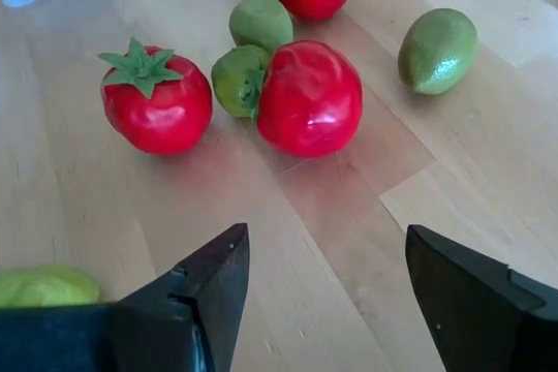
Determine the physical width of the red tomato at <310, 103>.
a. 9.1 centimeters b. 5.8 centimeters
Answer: b
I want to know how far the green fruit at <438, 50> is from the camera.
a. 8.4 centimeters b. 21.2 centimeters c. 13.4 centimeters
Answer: b
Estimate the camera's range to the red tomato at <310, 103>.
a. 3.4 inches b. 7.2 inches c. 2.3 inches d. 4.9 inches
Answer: b
